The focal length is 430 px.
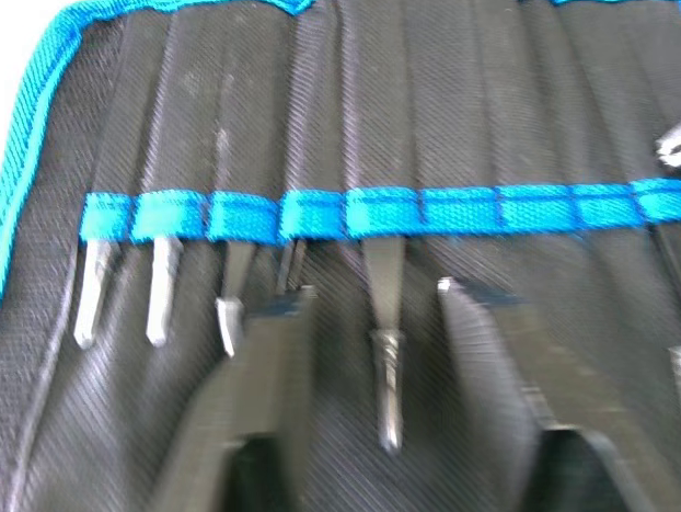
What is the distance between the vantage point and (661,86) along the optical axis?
126 millimetres

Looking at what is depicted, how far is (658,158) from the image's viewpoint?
116 mm

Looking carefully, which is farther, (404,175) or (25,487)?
(404,175)

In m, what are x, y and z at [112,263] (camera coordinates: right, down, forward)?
(-0.055, 0.002, 0.102)

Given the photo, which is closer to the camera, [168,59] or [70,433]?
[70,433]

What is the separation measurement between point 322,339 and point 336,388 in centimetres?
1.1

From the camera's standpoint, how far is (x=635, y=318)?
0.103 metres

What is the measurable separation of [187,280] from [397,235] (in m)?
0.052

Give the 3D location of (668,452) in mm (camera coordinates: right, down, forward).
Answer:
(69, 41, 90)

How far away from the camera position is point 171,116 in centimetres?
11.7

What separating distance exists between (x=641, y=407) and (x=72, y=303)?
0.427ft

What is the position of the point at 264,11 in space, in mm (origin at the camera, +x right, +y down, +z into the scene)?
(-24, -77, 134)

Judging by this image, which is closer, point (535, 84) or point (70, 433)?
point (70, 433)

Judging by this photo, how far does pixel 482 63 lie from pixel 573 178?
4.3cm

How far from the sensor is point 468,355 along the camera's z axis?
3.25 inches

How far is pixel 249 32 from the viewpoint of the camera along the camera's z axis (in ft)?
0.428

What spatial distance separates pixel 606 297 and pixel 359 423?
6.7 cm

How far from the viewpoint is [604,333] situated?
0.330 ft

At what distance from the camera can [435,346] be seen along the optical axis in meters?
0.096

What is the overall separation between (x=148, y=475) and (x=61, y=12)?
5.56 inches

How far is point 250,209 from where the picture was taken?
0.107 m
